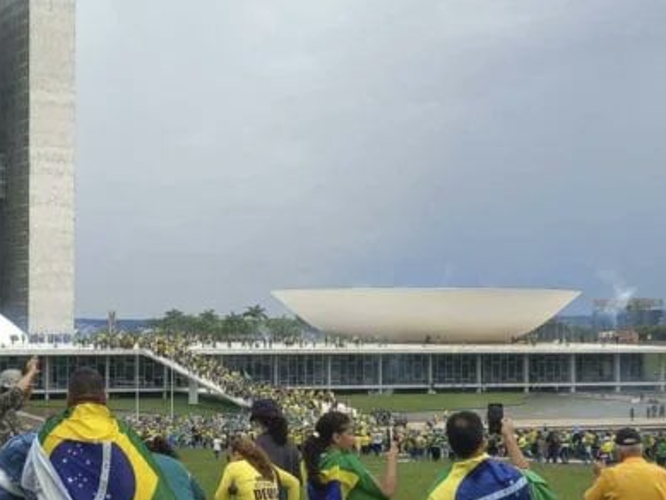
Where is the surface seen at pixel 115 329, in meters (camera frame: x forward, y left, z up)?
(57.95, 10.93, -4.00)

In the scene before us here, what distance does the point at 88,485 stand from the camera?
16.4 feet

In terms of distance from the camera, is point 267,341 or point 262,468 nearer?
point 262,468

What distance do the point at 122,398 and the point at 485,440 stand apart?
48925 millimetres

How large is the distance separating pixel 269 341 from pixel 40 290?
17.6 metres

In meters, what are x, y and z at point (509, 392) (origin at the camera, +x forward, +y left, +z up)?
(64.93, -9.75, -7.93)

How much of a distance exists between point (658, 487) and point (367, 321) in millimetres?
65238

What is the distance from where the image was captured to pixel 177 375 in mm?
54415

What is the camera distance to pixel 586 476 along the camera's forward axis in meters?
25.5

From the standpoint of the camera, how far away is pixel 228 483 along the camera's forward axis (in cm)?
666

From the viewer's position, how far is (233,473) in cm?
667

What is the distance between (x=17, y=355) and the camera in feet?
170

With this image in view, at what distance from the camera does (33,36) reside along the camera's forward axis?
70761mm

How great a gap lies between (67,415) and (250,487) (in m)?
1.70

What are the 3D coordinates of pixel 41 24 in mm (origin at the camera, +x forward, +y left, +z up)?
(71000, 17875, 13840)

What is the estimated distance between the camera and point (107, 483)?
16.4ft

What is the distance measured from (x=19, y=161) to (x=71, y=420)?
230ft

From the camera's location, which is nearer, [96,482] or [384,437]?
[96,482]

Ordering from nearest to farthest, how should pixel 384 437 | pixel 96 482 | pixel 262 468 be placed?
pixel 96 482 → pixel 262 468 → pixel 384 437

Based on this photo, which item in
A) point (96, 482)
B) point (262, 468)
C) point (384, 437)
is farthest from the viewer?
point (384, 437)

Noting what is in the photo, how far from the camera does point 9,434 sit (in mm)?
7534

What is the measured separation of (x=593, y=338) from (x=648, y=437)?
148ft
